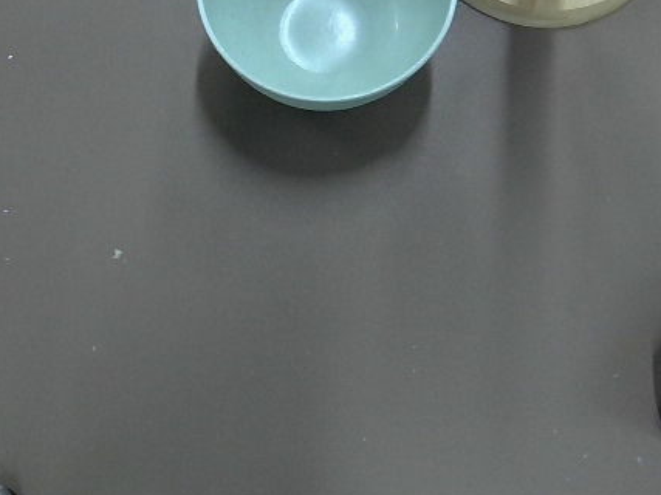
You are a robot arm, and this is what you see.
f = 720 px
camera range to the spot at [259, 204] (inches) ... 15.7
the spot at [610, 139] camera distance (inches) ... 16.1
distance between the spot at [240, 441] and the spot at [339, 443] (inches) ... 2.0
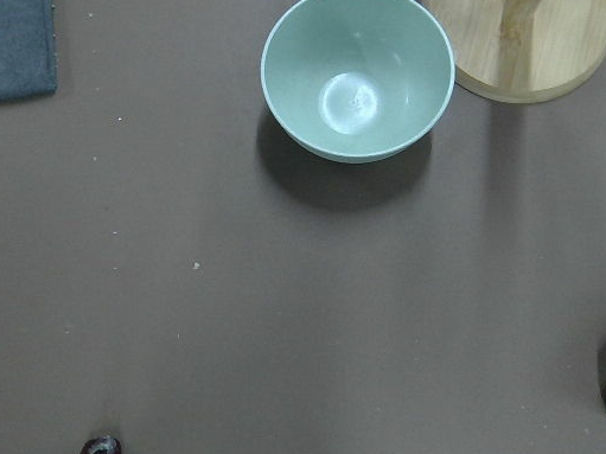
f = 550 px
camera range to the spot at [24, 33] (inches) ... 17.7
the spot at [233, 91] camera distance (inches) ... 17.4
distance between the spot at [24, 33] and the spot at [43, 224] (inches) ... 6.5
